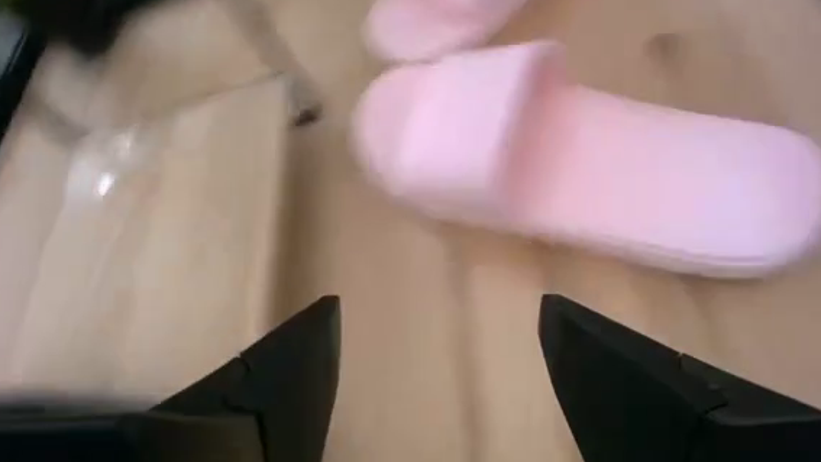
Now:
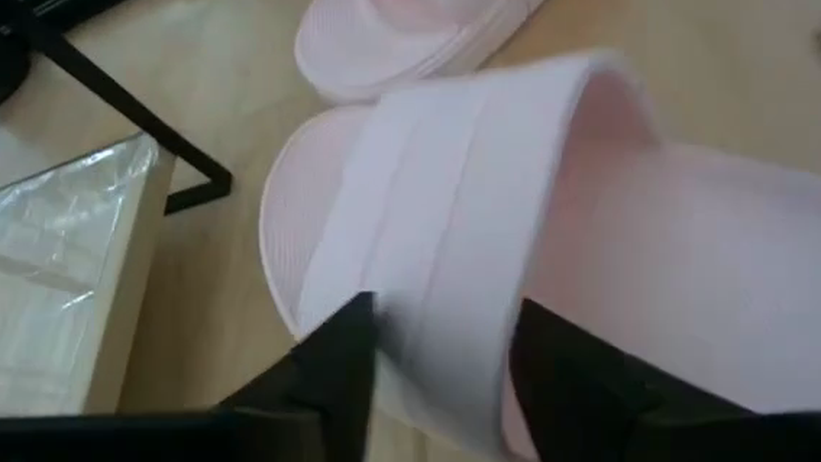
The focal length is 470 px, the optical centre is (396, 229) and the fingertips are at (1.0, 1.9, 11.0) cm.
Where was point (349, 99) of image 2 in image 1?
[411, 60]
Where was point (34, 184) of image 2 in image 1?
[224, 99]
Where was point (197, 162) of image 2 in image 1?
[303, 96]
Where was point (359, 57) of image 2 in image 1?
[414, 36]
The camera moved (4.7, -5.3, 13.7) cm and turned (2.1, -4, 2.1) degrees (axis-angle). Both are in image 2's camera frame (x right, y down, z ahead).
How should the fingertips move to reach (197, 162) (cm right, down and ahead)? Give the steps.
Match in image 1: (303, 96)
Lens distortion: small
With the camera's turn undone = (303, 96) rotated by (-2.1, 4, -2.1) degrees = (333, 119)
Parallax in x = 333 − 197 = 136 px
Pixels from centre = 333 − 396 = -63 px
Depth = (focal length × move right − pixels from centre × move ahead) / parallax = (470 × 4.7 − (-63) × 13.7) / 136 = (2209 − (-863.1)) / 136 = 3072.1 / 136 = 22.6 cm
Right of the camera = (x − centre x) × depth / focal length = (197 − 396) × 22.6 / 470 = -9.6 cm
Down from the camera = (y − centre y) × depth / focal length = (162 − 229) × 22.6 / 470 = -3.2 cm
Offset = (right, down, depth) − fingertips = (-9.6, -3.2, 22.6) − (1.0, 1.9, 11.0) = (-10.6, -5.1, 11.6) cm
If I closed now, would that point be between the fingertips? no
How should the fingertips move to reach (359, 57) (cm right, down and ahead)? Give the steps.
Match in image 1: (414, 36)
Lens distortion: small
With the camera's turn undone = (414, 36) rotated by (-2.1, 4, -2.1) degrees = (440, 54)
Parallax in x = 440 − 359 = 81 px
Pixels from centre = 440 − 396 = 44 px
Depth = (focal length × move right − pixels from centre × move ahead) / parallax = (470 × 4.7 − 44 × 13.7) / 81 = (2209 − 602.8) / 81 = 1606.2 / 81 = 19.8 cm
Right of the camera = (x − centre x) × depth / focal length = (359 − 396) × 19.8 / 470 = -1.6 cm
Down from the camera = (y − centre y) × depth / focal length = (57 − 229) × 19.8 / 470 = -7.2 cm
Offset = (right, down, depth) − fingertips = (-1.6, -7.2, 19.8) − (1.0, 1.9, 11.0) = (-2.6, -9.1, 8.8) cm
If I closed now, would that point be between the fingertips? no
